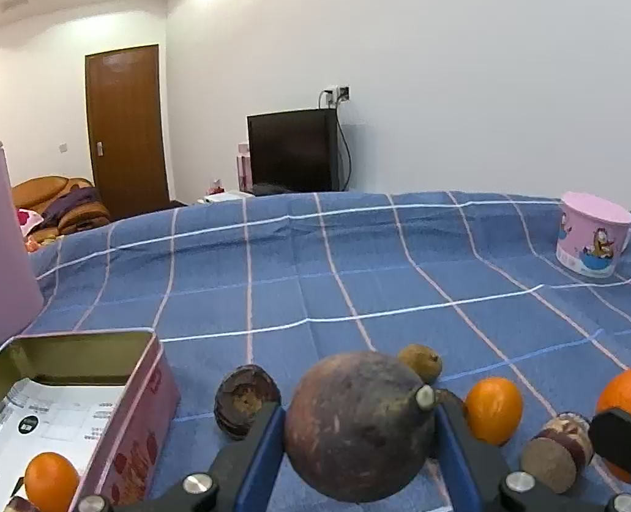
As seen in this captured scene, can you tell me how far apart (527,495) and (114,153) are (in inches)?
177.60

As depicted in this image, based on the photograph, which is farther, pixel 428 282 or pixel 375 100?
pixel 375 100

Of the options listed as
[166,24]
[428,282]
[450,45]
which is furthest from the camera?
[166,24]

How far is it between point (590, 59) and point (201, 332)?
3.892 ft

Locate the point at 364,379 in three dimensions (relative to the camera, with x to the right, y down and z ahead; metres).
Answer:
(0.013, 0.034, 0.099)

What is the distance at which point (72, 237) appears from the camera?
1.435 feet

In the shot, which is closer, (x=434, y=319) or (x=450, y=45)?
(x=434, y=319)

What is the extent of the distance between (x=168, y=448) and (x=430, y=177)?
4.614ft

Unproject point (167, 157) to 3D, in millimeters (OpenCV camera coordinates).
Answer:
(-1769, -1214, 4131)

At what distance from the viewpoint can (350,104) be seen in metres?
1.676

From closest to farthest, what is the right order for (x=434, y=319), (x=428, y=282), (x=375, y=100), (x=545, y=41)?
(x=434, y=319) < (x=428, y=282) < (x=545, y=41) < (x=375, y=100)

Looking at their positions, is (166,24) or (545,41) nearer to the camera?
(545,41)

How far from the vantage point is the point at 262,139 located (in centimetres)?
206.1

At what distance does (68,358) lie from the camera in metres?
0.227

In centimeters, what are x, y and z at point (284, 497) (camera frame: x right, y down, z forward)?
(-1.8, 11.3, 15.0)

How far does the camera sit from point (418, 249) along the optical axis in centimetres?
42.9

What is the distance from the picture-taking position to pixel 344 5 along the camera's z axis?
4.964ft

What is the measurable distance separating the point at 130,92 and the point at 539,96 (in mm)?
4123

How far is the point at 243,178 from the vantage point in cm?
244.4

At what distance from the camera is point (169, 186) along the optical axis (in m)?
4.253

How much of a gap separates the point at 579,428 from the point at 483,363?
103 millimetres

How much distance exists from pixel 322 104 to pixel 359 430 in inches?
74.07

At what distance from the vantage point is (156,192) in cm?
415.2
